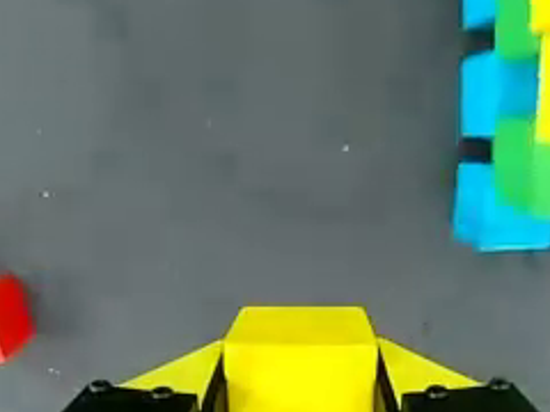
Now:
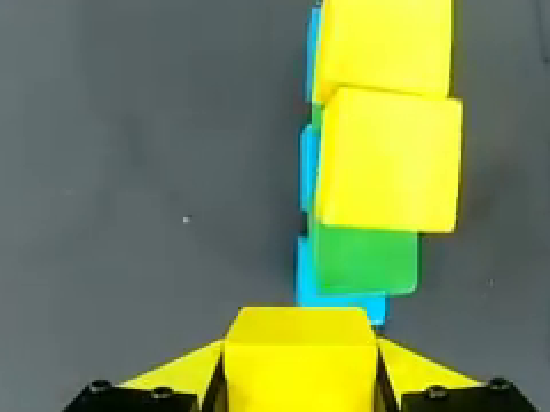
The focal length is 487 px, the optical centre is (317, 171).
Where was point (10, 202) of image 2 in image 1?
[125, 138]
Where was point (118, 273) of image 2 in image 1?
[261, 211]
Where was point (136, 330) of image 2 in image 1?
[280, 273]
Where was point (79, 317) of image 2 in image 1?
[212, 263]
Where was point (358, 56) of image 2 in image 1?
out of view
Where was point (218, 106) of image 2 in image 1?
[372, 31]
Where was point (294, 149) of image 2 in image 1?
[453, 81]
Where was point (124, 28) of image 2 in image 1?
out of view
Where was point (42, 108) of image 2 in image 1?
[164, 32]
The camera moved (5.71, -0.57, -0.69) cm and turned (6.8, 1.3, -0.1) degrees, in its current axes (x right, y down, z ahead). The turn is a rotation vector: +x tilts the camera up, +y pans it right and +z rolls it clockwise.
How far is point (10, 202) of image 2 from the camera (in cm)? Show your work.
Same point in image 1: (125, 138)
Lens distortion: too large to triangulate
Estimated depth ≈ 18.3 cm
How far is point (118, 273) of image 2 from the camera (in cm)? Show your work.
Same point in image 1: (261, 211)
Lens distortion: too large to triangulate
Estimated depth ≈ 18.6 cm
